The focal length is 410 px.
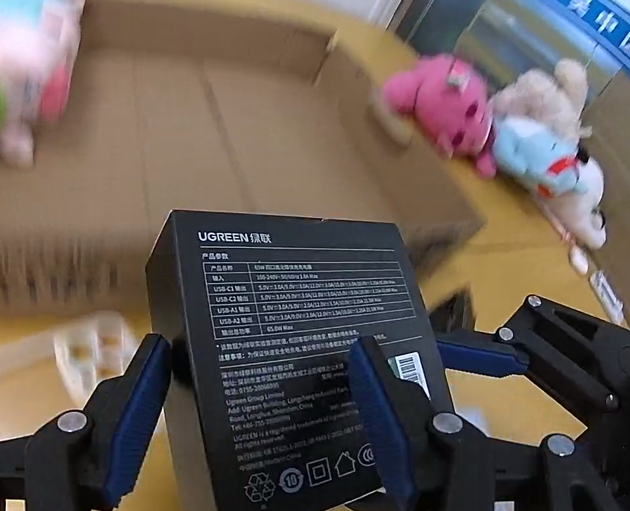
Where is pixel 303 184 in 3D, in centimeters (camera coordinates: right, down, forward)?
(-1.0, -6.7, 38.2)

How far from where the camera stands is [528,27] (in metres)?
0.76

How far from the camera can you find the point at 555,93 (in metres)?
0.60

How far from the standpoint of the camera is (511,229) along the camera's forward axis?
568mm

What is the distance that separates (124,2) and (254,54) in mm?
183

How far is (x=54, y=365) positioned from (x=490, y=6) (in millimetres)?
1131

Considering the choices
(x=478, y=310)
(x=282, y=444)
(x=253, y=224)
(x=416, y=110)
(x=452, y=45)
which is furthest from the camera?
(x=452, y=45)

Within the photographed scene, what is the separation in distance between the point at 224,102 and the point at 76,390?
0.33 m

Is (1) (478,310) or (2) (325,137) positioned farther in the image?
(2) (325,137)

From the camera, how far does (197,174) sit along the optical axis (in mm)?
326

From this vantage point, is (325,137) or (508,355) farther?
(325,137)

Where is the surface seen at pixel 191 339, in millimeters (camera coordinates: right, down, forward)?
(-33, 23, 106)

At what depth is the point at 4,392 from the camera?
16.6cm

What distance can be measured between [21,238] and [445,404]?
0.18 meters

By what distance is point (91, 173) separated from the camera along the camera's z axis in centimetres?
27.3

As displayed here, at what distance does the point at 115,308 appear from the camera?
0.21 meters

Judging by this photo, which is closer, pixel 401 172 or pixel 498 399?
pixel 498 399

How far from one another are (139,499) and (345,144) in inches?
16.27

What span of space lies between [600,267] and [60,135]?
915 mm

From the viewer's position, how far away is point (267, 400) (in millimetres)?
110

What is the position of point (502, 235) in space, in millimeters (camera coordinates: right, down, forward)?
(270, -25, 537)

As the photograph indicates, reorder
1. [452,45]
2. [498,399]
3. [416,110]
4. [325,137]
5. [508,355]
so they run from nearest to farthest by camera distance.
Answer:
[508,355], [498,399], [325,137], [416,110], [452,45]

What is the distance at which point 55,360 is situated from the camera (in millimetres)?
192
